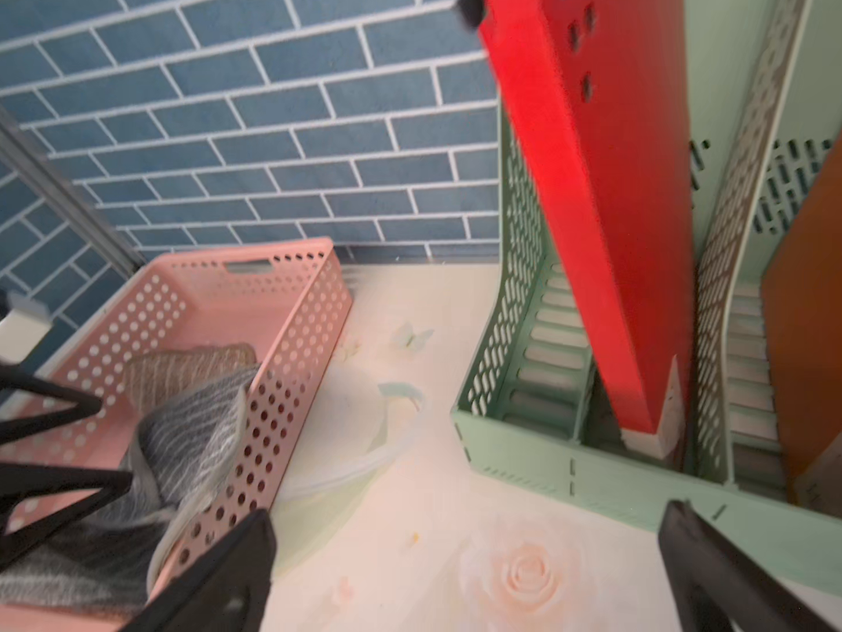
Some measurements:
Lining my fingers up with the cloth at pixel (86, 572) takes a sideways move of 26.7 centimeters left.
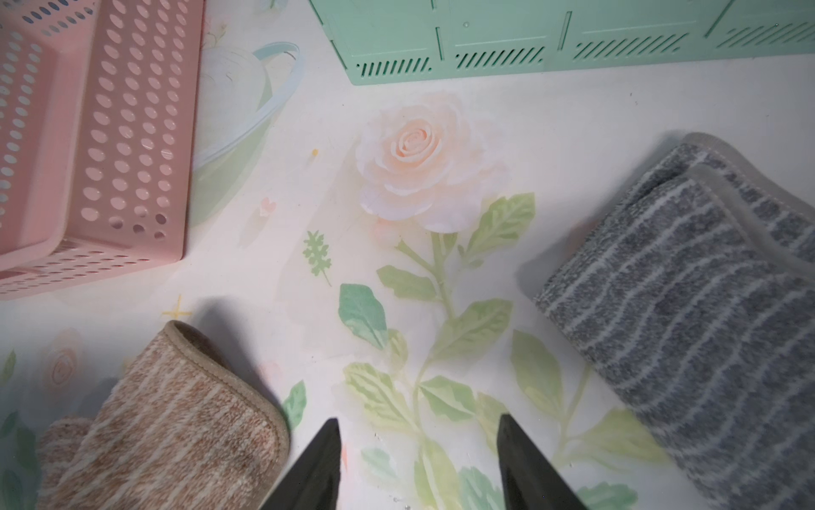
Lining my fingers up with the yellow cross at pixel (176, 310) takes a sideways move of 20.7 centimeters left.
